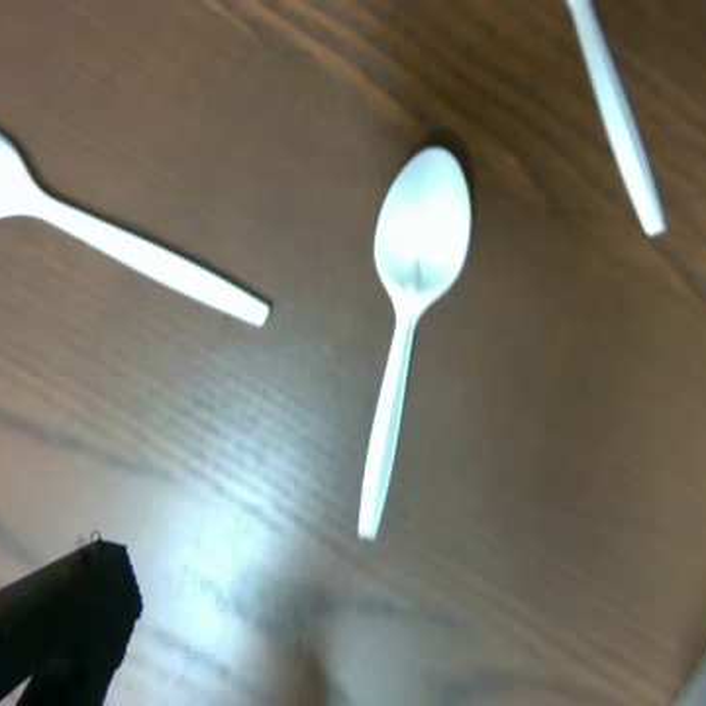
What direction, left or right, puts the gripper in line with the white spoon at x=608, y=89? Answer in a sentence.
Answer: For alignment with the white spoon at x=608, y=89, the direction of travel is right.
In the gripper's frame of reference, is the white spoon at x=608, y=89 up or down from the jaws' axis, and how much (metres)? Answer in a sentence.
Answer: For the arm to point straight at the white spoon at x=608, y=89, its up/down shift in gripper coordinates is 0.06m up.
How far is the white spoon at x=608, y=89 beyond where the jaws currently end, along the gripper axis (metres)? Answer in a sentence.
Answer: Measured along the approach axis, the fingertips are short of the white spoon at x=608, y=89 by 0.21m.
